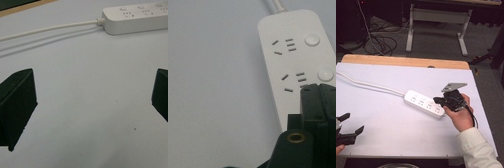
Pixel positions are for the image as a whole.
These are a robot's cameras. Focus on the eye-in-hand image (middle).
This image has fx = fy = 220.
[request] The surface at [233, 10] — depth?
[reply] 29.3 centimeters
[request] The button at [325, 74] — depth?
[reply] 18.7 centimeters
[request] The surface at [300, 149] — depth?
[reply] 6.4 centimeters
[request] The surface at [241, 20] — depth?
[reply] 28.2 centimeters
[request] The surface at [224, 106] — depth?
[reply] 22.5 centimeters
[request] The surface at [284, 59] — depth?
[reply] 20.4 centimeters
